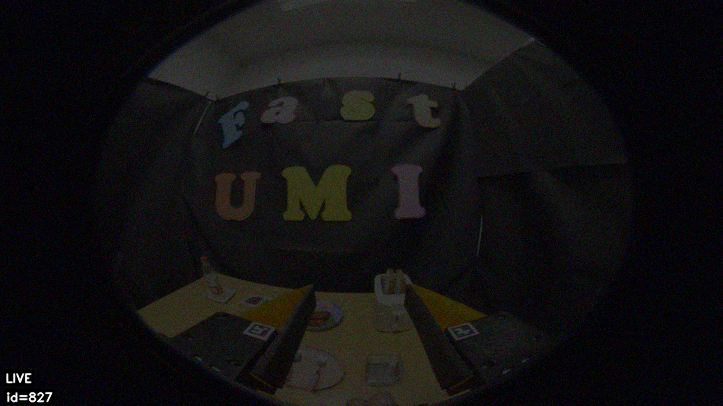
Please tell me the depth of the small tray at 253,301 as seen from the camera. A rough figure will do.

The small tray at 253,301 sits about 52 cm away.

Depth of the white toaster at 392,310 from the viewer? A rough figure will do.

It's about 42 cm away.

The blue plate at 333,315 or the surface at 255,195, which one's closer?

Pretty sure it's the blue plate at 333,315.

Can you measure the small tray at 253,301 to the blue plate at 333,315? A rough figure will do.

I get 33 cm.

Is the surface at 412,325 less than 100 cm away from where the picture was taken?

Yep.

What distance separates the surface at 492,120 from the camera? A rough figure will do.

I'd estimate 65 cm.

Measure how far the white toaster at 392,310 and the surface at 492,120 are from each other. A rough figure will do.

My estimate is 104 cm.

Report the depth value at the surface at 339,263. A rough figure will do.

The camera is 84 cm from the surface at 339,263.

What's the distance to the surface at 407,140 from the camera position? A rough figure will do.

About 94 cm from the camera.

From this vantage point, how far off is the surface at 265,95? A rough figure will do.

89 cm.

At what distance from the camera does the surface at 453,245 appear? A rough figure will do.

Roughly 85 cm from the viewpoint.

